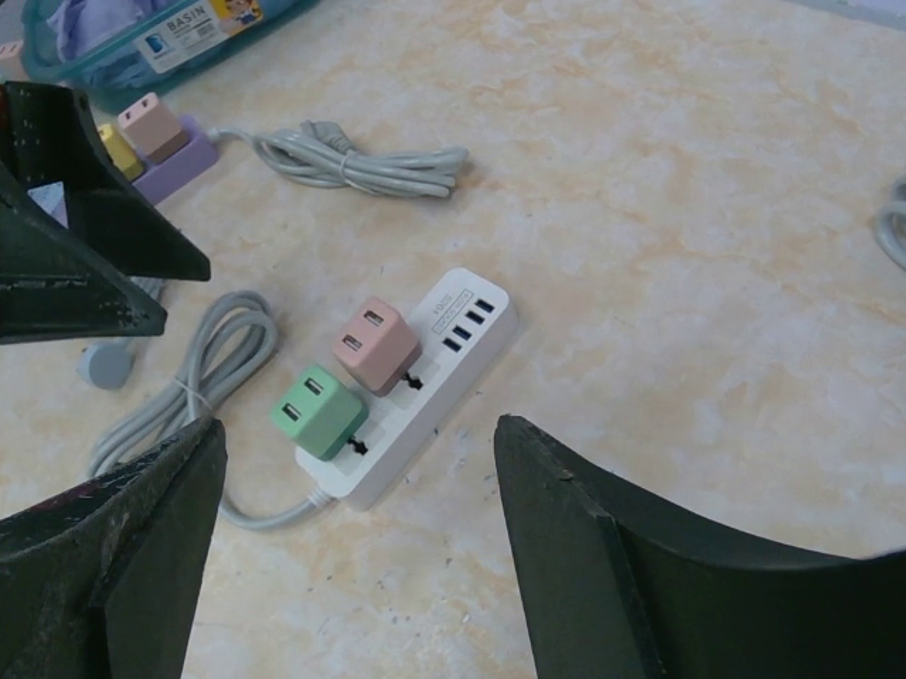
Sweeping across the image from its right edge, which of the green plug near (319, 413) or the white power strip would the gripper draw level with first?
the white power strip
If I drag the green plug near (319, 413) straight away from the white power strip, which way does it move in the image, right or left?
left
